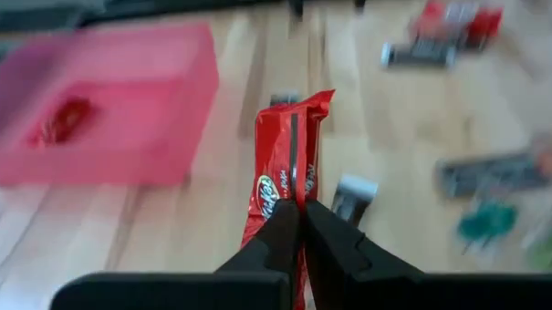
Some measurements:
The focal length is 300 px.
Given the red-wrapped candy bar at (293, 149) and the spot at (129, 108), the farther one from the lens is the spot at (129, 108).
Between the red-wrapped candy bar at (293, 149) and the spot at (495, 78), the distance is 305 mm.
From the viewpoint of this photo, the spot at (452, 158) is 254 mm away.
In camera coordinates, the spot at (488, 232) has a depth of 208 mm.
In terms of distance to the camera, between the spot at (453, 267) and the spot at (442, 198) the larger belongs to the spot at (442, 198).
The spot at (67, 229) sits 263 mm from the camera.
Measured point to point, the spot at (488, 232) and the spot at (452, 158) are 70 mm apart.
